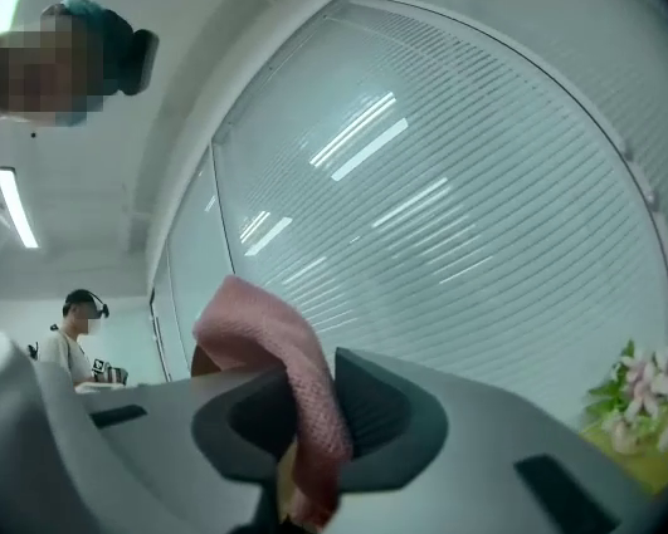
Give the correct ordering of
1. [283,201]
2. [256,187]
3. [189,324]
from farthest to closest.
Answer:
[189,324] > [256,187] > [283,201]

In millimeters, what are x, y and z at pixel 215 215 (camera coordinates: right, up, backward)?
(-572, 248, -804)

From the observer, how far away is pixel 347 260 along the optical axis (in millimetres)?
442

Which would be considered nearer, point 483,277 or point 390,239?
point 483,277

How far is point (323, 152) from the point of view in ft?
1.548

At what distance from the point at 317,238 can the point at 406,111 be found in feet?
1.248

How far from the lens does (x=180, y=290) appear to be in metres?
1.146

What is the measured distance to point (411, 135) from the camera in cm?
34.9

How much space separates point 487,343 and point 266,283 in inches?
23.70

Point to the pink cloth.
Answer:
(296, 378)

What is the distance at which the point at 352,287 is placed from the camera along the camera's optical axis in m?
0.437

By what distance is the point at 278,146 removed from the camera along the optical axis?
1.879 feet

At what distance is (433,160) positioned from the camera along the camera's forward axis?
33.1 centimetres

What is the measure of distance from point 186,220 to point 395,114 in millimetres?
1362

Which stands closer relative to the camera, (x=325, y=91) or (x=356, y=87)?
(x=356, y=87)

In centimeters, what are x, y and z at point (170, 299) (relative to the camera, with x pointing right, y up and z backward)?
(-144.6, -31.0, -135.0)

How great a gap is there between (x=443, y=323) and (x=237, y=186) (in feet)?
2.807

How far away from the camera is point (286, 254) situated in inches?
21.58
